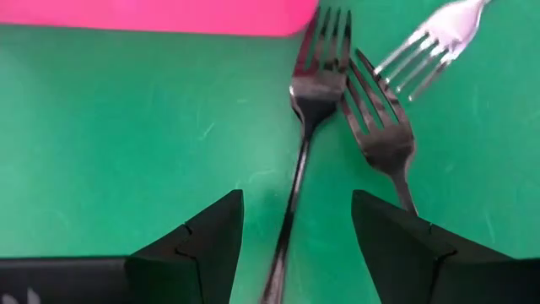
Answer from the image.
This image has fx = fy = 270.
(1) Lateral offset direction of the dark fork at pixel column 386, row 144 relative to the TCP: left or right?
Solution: Going by the photo, right.
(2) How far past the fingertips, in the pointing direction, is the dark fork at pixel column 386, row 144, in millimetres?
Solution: That'd be 27 millimetres.
